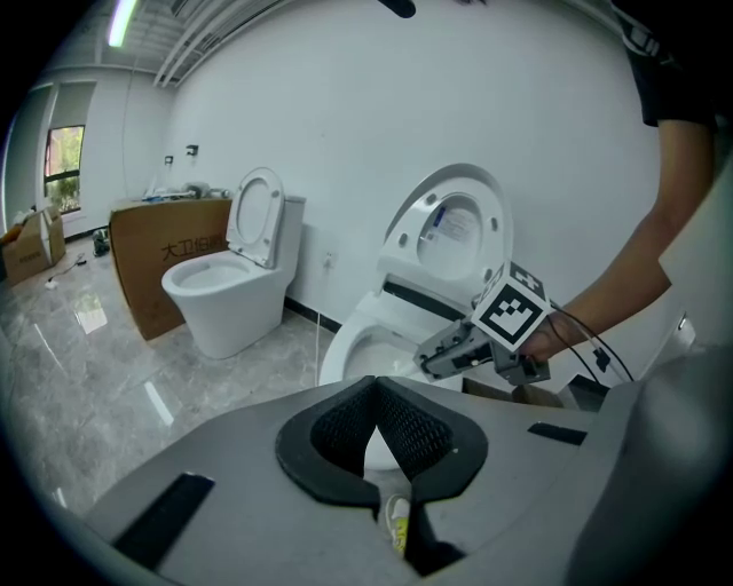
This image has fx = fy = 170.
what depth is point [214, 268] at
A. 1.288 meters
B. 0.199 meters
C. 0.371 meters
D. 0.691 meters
D.
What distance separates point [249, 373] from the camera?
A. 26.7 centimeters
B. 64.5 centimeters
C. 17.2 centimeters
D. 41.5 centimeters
B.
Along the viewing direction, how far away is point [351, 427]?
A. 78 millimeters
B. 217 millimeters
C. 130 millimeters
A.
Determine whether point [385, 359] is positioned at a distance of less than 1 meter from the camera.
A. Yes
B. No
A.
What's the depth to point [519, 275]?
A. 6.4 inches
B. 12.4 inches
A.
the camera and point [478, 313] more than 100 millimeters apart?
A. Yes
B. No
A.
